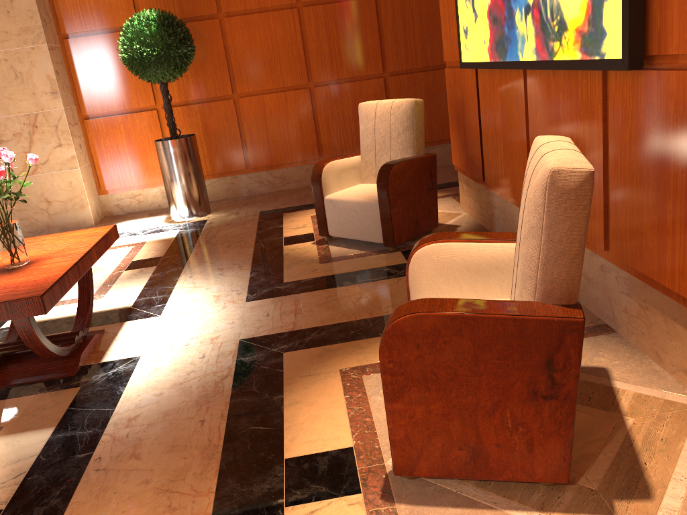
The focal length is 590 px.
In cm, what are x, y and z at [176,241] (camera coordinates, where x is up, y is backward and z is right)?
(-7, -506, -142)

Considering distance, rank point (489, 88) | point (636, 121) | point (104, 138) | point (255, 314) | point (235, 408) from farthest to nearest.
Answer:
point (104, 138) > point (489, 88) > point (255, 314) > point (235, 408) > point (636, 121)

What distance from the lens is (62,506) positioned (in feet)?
6.51

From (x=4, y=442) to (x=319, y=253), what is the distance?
7.50 feet

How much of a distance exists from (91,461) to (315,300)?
1505 millimetres

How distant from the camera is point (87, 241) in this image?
3247 mm

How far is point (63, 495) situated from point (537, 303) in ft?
5.58

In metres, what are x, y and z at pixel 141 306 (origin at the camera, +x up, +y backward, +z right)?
(-0.45, -3.70, -1.26)

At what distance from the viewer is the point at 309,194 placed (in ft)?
20.2

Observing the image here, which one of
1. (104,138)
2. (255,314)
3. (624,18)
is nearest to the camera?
(624,18)

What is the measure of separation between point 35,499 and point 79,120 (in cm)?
490

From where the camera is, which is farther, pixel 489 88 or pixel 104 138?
pixel 104 138

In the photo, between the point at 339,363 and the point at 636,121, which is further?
the point at 339,363

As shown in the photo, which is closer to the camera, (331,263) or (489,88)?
(489,88)

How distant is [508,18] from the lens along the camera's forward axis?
301cm

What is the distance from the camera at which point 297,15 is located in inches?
239

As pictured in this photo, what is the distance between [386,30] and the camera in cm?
619

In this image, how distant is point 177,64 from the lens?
538cm

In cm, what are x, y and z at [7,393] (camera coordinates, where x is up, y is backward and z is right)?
(-76, -282, -159)

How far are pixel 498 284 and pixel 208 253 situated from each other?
2.89 meters

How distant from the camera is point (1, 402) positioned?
8.98ft

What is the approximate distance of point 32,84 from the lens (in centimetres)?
569

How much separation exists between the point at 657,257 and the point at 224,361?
6.26 feet
